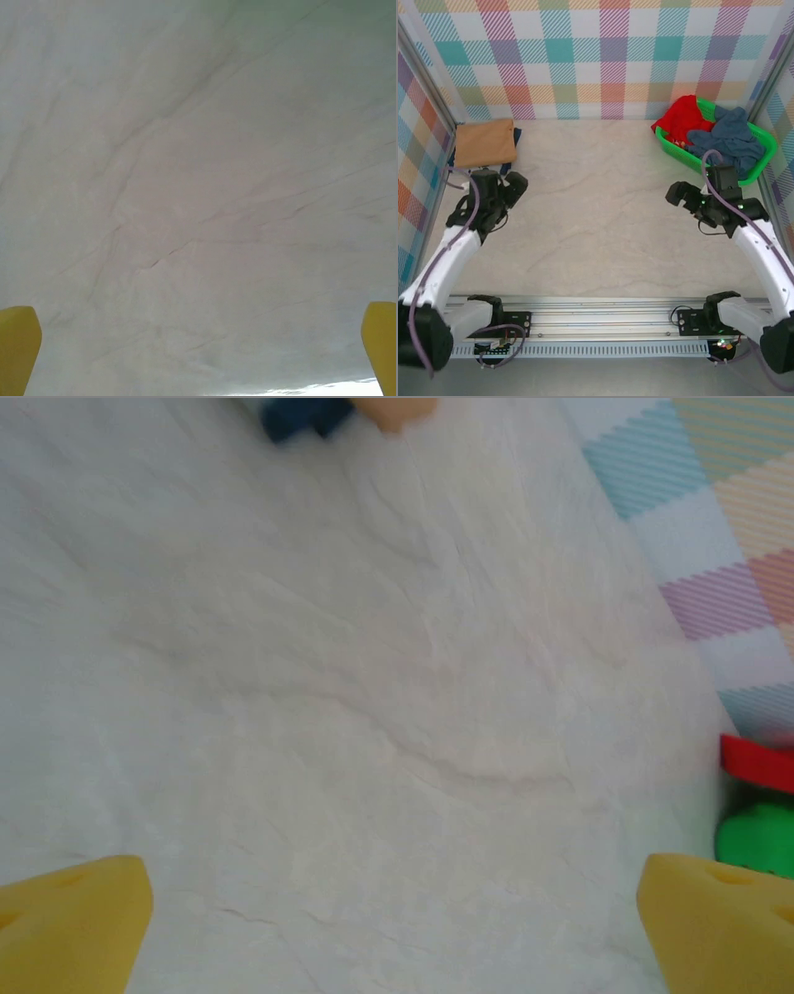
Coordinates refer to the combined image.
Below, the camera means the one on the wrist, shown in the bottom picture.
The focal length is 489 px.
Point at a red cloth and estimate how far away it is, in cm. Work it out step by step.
Position in the image: (758, 758)
Edges: (753, 784), (761, 745)
Span in the image = sqrt((761 - 753)**2 + (784 - 745)**2) = 40 px
Real span ~ 4.4 cm
Distance from the camera = focal length * real span / span in the image = 489 * 4.4 / 40 = 53.8 cm
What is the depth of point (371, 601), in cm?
28.9
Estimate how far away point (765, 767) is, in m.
0.522
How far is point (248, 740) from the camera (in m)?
0.237
